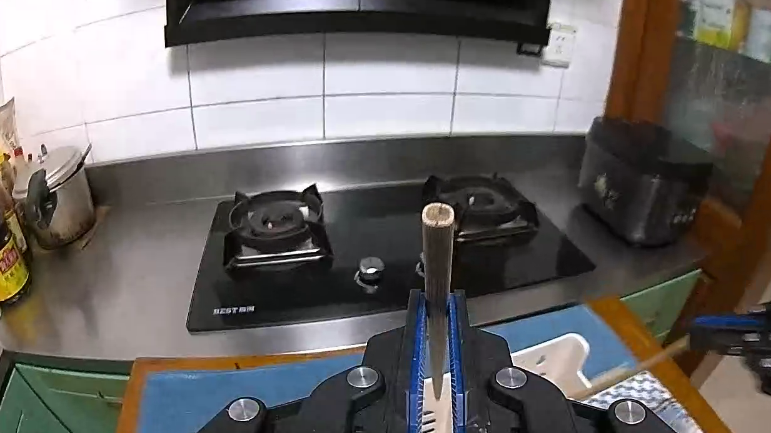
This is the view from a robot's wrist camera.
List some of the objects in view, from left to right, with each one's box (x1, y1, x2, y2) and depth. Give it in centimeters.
- black gas stove: [187, 176, 594, 332], 65.2 cm
- white wall socket: [541, 22, 577, 67], 98.5 cm
- black rice cooker: [578, 117, 713, 246], 72.2 cm
- green cabinet: [622, 270, 700, 341], 78.5 cm

